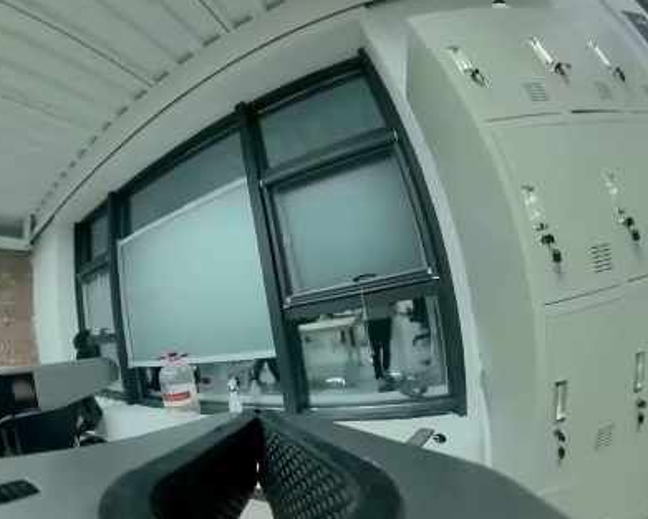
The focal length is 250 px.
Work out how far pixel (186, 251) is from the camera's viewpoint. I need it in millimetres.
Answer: Its depth is about 1668 mm.
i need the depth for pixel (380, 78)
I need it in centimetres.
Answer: Looks like 139.6 cm.
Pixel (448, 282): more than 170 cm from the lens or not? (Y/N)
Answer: N
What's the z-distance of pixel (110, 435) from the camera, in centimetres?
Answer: About 106.7 cm.
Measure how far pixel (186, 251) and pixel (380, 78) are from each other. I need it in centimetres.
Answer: Straight line: 173.1 cm.
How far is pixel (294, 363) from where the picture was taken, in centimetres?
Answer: I'd say 132.5 cm.
